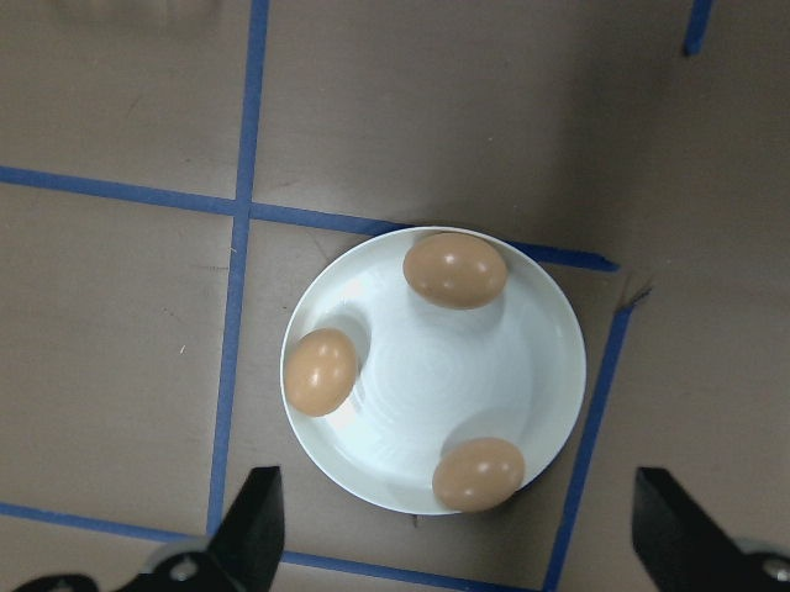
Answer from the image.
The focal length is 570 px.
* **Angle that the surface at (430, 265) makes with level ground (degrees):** 22
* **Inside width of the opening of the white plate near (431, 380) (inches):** 6.9
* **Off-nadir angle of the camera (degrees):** 14
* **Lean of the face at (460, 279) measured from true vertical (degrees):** 89
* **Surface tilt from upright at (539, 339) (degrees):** 77
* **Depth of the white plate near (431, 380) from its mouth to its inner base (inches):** 0.6
